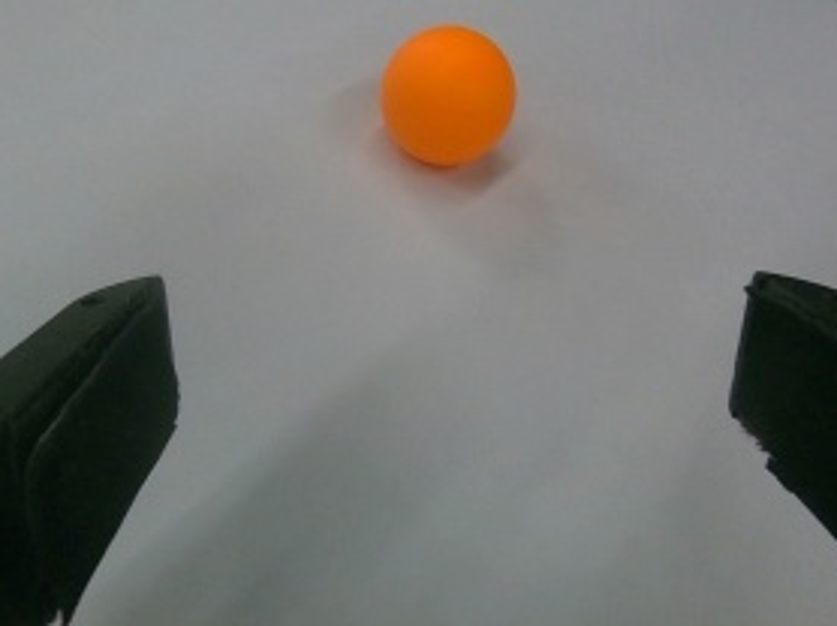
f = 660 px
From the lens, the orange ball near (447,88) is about 7.0 inches away.
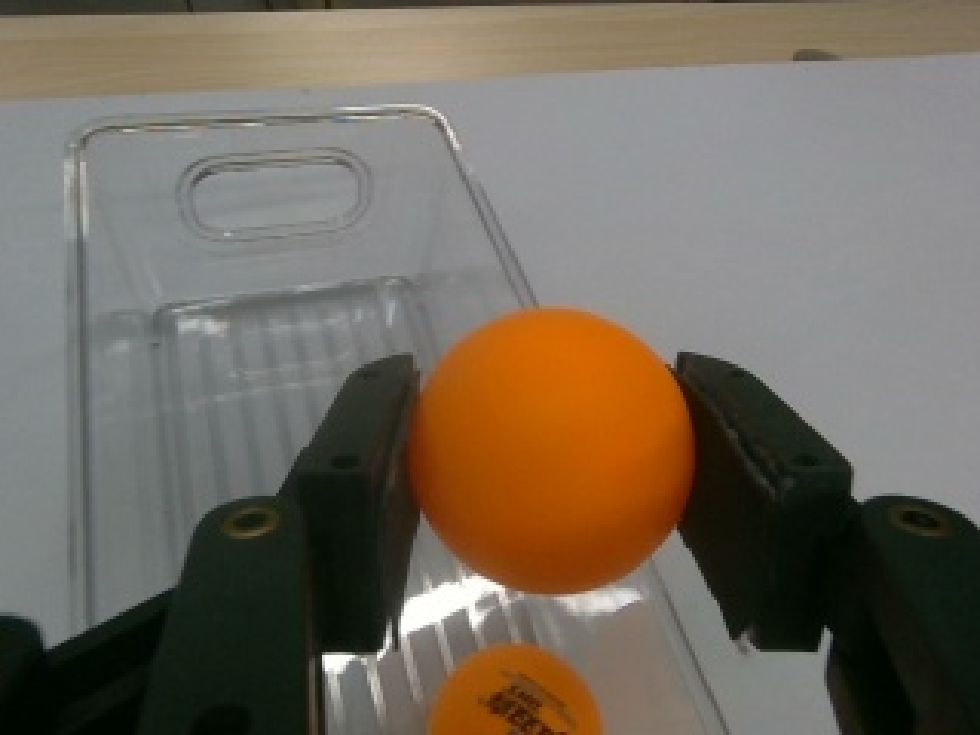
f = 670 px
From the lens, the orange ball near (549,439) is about 3.0 inches away.
